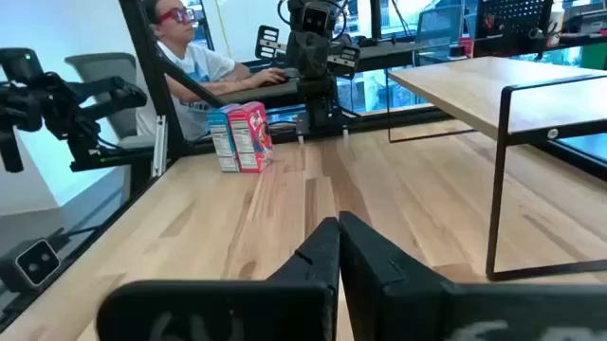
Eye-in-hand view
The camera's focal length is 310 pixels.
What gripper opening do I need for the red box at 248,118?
7.4 centimetres
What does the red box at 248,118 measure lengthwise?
13.1 centimetres
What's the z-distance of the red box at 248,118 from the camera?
56.7 centimetres
